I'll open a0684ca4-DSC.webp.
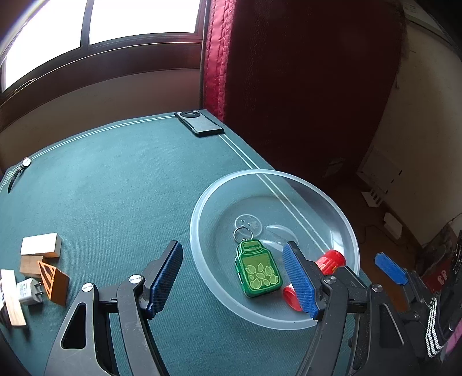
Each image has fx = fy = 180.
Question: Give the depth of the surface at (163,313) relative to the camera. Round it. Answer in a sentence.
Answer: The surface at (163,313) sits 0.14 m from the camera.

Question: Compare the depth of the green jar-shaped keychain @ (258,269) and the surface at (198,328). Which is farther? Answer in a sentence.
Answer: Of the green jar-shaped keychain @ (258,269) and the surface at (198,328), the more remote from the camera is the green jar-shaped keychain @ (258,269).

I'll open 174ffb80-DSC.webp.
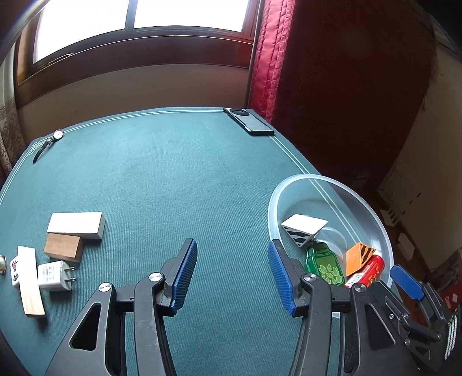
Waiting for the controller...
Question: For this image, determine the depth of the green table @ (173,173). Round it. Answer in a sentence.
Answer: In camera coordinates, the green table @ (173,173) has a depth of 0.26 m.

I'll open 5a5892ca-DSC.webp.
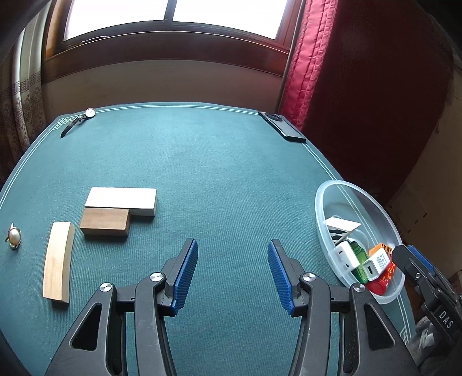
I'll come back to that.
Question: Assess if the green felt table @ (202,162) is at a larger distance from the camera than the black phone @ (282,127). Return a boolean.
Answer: False

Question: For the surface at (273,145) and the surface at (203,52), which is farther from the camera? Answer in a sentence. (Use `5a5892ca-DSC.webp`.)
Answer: Depth comparison of the surface at (273,145) and the surface at (203,52): the farther is the surface at (203,52).

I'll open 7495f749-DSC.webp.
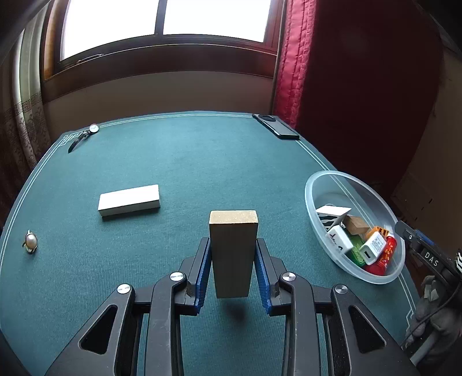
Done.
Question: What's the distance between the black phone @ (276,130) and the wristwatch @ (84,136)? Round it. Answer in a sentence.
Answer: From the black phone @ (276,130) to the wristwatch @ (84,136) it is 0.54 m.

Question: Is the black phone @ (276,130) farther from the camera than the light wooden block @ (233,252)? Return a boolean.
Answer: True

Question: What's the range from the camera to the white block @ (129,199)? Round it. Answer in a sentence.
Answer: In camera coordinates, the white block @ (129,199) has a depth of 0.21 m.

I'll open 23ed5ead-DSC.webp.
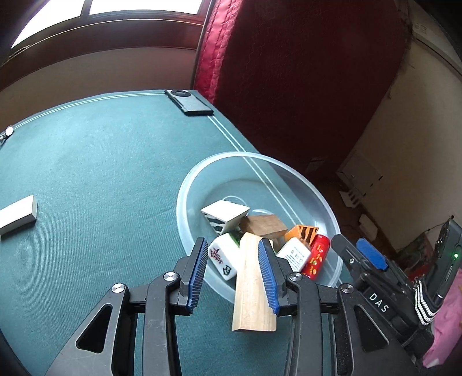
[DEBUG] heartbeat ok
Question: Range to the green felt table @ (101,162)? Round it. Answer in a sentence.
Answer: From where the picture was taken, the green felt table @ (101,162) is about 0.21 m away.

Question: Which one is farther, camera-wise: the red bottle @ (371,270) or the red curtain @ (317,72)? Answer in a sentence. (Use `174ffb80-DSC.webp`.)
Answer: Comparing the red bottle @ (371,270) with the red curtain @ (317,72), the object at greater depth is the red curtain.

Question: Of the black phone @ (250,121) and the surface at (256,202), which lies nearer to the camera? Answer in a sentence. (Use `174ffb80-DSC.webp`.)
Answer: Between the black phone @ (250,121) and the surface at (256,202), the one more in the foreground is the surface at (256,202).

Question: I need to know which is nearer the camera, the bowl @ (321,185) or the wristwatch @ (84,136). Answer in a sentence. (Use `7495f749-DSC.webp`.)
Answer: Comparing how far the bowl @ (321,185) and the wristwatch @ (84,136) are from the camera, the nearer is the bowl.

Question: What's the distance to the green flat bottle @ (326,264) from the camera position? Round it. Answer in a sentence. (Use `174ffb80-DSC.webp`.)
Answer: The green flat bottle @ (326,264) appears at a camera distance of 0.18 m.

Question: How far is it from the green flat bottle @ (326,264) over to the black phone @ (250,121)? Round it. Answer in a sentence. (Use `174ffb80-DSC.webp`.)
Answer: Measured point to point, the green flat bottle @ (326,264) and the black phone @ (250,121) are 0.38 m apart.

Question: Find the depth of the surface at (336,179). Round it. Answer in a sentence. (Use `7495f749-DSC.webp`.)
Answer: The z-distance from the camera to the surface at (336,179) is 0.31 m.

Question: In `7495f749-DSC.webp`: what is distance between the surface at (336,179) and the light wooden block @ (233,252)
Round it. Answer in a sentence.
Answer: The light wooden block @ (233,252) lies at a distance from the surface at (336,179) of about 0.30 m.

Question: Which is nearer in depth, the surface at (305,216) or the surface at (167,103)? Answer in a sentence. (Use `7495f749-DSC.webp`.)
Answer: Of the two, the surface at (305,216) and the surface at (167,103), the one nearest the camera is the surface at (305,216).

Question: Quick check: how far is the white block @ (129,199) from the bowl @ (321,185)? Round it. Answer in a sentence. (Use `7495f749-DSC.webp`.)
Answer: The vector from the white block @ (129,199) to the bowl @ (321,185) has a length of 0.31 m.

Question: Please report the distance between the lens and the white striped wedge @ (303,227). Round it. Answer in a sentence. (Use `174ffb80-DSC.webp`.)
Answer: The white striped wedge @ (303,227) lies at roughly 0.20 m from the camera.

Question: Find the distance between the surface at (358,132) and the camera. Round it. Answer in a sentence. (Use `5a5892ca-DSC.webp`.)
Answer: From the lens, the surface at (358,132) is about 0.54 m away.

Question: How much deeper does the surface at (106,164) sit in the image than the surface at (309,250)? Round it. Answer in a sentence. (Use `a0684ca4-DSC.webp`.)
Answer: The extra depth of the surface at (106,164) over the surface at (309,250) is 0.05 m.

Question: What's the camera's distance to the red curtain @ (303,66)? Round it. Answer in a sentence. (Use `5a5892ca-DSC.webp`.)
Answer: The camera is separated from the red curtain @ (303,66) by 0.43 m.

